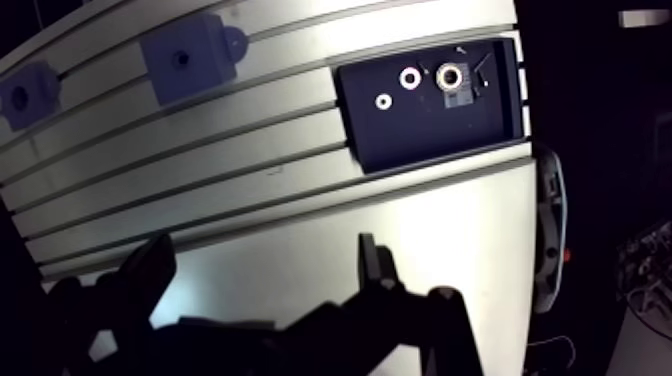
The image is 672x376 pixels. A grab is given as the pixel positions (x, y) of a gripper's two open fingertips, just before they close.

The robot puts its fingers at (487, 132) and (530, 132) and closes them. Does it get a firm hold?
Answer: Yes

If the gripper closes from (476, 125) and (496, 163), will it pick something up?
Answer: Yes

